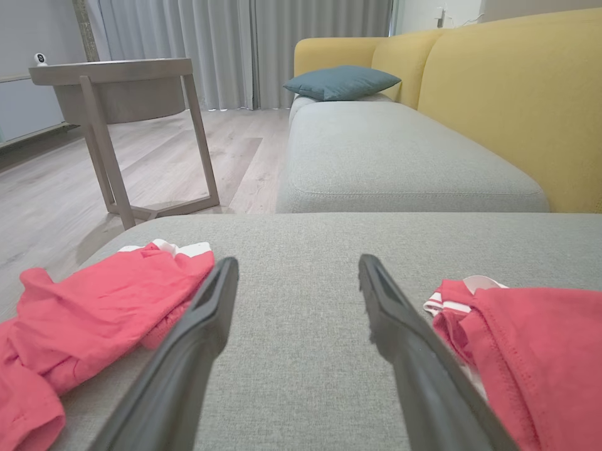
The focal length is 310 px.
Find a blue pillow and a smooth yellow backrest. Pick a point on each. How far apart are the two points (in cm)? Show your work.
Blue pillow: at (345, 82), depth ≈ 157.1 cm
Smooth yellow backrest: at (565, 86), depth ≈ 62.2 cm
Gap in the image plane ≈ 58.3 cm
Depth gap = 157.1 - 62.2 = 94.9 cm
Total distance = √(gap in the image plane² + depth gap²) = √(58.3² + 94.9²) = 111.4 cm
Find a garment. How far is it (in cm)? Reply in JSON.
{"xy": [582, 354], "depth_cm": 17.3}
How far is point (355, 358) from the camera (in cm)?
22.9
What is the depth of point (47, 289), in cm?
25.1
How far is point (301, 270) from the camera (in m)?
0.321
